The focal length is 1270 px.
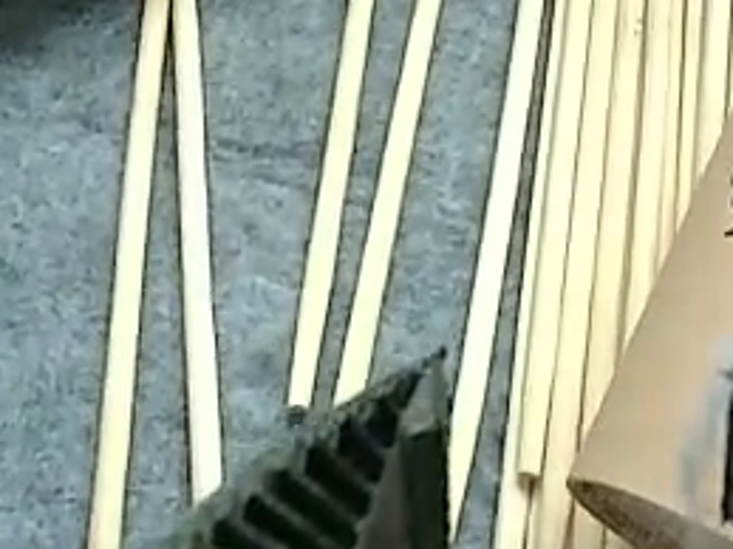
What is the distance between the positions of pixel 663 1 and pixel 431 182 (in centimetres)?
6.3

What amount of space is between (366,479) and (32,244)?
16.7cm

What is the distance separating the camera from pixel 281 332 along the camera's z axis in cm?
25.3

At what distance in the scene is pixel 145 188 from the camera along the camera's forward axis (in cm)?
27.0

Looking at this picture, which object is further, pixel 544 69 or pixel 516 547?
pixel 544 69

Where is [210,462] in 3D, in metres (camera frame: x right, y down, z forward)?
(-0.028, 0.034, 0.241)

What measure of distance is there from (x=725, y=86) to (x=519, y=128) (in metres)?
0.04

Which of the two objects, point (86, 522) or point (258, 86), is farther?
point (258, 86)

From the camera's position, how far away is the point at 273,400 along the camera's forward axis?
24.7cm

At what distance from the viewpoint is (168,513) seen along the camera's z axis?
0.791ft

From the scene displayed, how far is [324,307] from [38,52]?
9.4cm

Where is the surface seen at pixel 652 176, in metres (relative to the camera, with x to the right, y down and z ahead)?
(0.056, -0.019, 0.247)

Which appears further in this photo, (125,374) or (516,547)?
(125,374)

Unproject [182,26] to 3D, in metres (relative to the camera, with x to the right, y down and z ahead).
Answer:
(-0.040, -0.054, 0.285)

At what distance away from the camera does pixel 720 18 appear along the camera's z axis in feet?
0.85

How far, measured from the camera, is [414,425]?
127 millimetres

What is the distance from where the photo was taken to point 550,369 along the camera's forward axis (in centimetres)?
23.4

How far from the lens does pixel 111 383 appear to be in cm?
25.2

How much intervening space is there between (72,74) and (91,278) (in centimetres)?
5.1

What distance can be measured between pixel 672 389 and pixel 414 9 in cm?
13.1

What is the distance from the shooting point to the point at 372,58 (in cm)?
27.6
